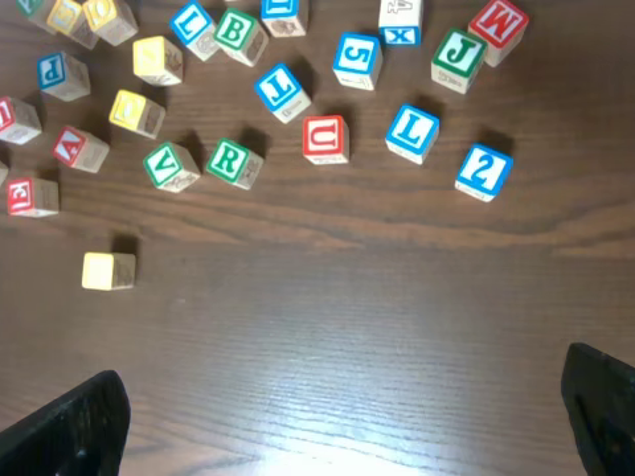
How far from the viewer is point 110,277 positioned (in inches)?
14.50

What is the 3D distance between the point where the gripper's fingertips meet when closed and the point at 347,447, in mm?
278

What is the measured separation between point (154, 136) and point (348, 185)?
189mm

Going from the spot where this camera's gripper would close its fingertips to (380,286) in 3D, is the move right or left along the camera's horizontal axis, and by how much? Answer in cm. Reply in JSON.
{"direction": "right", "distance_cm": 4.7}

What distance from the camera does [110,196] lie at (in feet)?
1.34

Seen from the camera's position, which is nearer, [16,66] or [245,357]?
[245,357]

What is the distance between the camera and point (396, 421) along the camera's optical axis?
33.0cm

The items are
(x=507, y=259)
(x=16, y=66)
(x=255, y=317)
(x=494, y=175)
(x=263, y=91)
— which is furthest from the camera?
(x=16, y=66)

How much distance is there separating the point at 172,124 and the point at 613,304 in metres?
0.39

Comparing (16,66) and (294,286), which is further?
(16,66)

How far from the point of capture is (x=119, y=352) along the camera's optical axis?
397 millimetres

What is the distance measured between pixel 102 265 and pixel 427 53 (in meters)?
0.32

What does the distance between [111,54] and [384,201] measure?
11.86 inches

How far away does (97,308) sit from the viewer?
1.330ft

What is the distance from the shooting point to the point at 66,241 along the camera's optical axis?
0.42 m

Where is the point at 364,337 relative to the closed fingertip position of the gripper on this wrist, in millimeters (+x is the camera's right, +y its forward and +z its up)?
(35, 245, -45)

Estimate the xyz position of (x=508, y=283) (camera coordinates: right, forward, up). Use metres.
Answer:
(0.142, 0.314, -0.034)

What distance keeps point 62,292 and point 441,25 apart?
41.6 centimetres

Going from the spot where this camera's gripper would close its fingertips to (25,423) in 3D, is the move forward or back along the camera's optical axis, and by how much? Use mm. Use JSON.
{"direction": "back", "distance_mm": 23}

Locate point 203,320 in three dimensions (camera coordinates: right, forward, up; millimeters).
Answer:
(-99, 377, -72)

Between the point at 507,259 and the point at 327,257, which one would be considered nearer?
the point at 507,259

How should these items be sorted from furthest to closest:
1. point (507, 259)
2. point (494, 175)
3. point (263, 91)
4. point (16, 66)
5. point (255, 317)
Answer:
point (16, 66), point (255, 317), point (263, 91), point (507, 259), point (494, 175)

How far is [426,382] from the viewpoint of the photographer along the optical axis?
1.069 ft

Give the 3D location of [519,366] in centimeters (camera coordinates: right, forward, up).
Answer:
(14.8, 30.9, -9.4)

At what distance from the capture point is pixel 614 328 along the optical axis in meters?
0.29

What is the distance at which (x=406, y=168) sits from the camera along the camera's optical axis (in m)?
0.34

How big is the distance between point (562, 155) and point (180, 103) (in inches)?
12.70
